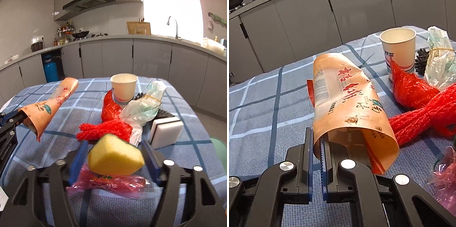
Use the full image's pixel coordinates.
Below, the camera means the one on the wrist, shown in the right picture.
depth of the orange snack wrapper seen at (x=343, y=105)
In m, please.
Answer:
0.13 m
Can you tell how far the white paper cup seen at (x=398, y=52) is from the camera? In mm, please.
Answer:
261 mm
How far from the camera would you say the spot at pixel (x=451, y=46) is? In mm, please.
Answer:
253 mm
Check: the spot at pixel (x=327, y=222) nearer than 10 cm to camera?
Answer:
no
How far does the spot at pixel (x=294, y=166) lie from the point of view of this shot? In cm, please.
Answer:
8 cm
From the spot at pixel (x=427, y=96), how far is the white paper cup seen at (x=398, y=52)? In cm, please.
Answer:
9 cm
